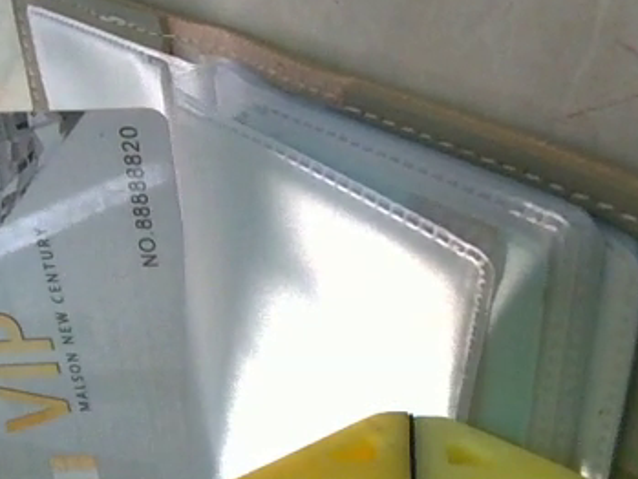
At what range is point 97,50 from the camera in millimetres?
135

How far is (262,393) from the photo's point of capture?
0.128 m

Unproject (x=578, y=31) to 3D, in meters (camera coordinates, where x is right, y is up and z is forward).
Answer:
(0.026, 0.021, 0.069)

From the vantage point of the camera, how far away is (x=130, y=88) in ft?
0.426

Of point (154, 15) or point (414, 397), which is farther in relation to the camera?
point (154, 15)

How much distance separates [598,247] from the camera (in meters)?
0.071

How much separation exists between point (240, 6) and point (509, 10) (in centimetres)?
4.9

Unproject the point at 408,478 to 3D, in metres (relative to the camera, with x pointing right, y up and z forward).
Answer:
(0.009, -0.024, 0.074)

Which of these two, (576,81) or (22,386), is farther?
(22,386)

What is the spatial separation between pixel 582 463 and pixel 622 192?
0.107 feet

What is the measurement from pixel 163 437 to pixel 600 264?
10.3 centimetres

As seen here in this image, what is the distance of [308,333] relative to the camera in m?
0.111

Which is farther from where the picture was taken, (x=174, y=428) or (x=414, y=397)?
(x=174, y=428)

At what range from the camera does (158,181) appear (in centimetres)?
12.2

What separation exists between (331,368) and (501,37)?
0.056 metres

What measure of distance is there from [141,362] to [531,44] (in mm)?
95

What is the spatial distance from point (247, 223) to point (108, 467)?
69 millimetres

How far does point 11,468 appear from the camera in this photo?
0.150 meters

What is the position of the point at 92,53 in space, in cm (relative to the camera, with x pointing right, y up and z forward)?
(-4.2, 3.5, 13.7)

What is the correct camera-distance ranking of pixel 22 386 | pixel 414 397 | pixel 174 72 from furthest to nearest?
pixel 22 386, pixel 174 72, pixel 414 397

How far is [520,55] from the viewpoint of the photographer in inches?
2.96

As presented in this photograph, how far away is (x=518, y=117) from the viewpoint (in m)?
0.079

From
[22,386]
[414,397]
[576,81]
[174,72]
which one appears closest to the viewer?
[576,81]
